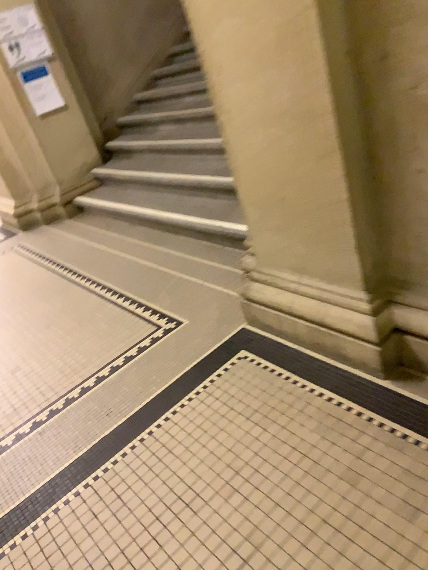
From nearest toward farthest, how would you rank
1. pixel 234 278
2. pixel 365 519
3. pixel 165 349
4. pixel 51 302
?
pixel 365 519
pixel 165 349
pixel 234 278
pixel 51 302

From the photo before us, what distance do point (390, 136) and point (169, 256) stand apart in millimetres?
1929

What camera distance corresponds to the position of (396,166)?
140cm

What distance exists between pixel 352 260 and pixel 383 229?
0.47 ft

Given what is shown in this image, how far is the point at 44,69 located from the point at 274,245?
3.47m

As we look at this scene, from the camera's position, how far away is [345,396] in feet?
5.33

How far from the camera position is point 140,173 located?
13.7ft

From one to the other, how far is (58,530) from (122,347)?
932 millimetres

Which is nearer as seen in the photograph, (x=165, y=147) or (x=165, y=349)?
(x=165, y=349)

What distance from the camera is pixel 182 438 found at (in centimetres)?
167

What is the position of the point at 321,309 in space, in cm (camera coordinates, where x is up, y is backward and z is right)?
(-11, -176, 40)

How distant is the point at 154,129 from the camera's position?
4.75 meters

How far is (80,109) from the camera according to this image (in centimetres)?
462

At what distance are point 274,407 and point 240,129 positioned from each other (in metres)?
1.00

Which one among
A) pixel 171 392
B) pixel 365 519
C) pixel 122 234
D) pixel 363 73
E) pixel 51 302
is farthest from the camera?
pixel 122 234

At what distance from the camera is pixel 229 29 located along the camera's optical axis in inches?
58.5

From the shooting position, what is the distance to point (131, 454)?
5.50 feet

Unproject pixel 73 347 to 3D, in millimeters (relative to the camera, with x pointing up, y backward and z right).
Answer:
(-354, -2438, -720)

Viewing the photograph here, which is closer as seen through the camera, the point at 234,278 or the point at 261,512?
the point at 261,512

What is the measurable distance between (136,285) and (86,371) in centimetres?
77

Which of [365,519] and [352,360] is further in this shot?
[352,360]

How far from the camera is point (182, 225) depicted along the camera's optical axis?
3346 millimetres

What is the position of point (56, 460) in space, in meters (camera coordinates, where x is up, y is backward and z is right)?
(-0.68, -1.76, -0.59)
